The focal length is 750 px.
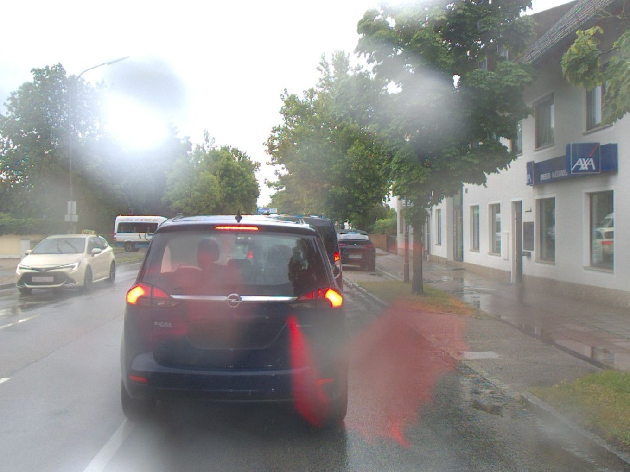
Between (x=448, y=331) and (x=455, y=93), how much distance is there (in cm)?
656

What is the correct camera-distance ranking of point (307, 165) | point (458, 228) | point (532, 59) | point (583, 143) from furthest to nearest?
point (307, 165) > point (458, 228) > point (532, 59) > point (583, 143)

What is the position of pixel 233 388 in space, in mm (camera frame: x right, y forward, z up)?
(-569, 5251, -1023)

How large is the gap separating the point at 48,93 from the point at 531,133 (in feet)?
107

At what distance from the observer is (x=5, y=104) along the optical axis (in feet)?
145

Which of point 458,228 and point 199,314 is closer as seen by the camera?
point 199,314

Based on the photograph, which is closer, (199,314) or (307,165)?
(199,314)

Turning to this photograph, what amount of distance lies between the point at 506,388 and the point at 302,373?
120 inches

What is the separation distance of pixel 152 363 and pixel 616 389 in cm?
437

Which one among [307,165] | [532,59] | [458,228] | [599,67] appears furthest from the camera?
[307,165]

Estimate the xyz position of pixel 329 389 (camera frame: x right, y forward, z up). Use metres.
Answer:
(0.11, 5.39, -1.05)

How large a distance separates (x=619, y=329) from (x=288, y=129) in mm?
37680

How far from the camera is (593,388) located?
278 inches

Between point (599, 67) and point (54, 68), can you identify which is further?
point (54, 68)

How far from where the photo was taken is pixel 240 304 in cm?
535

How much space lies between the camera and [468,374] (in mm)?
8456

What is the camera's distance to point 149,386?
526 centimetres

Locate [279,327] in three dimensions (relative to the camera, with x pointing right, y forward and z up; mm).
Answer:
(-256, 5357, -625)

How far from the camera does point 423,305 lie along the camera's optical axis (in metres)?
15.4

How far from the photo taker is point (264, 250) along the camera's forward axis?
18.0 feet

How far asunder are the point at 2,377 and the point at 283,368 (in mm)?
3981

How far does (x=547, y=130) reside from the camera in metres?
20.4

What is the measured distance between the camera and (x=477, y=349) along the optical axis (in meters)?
10.2
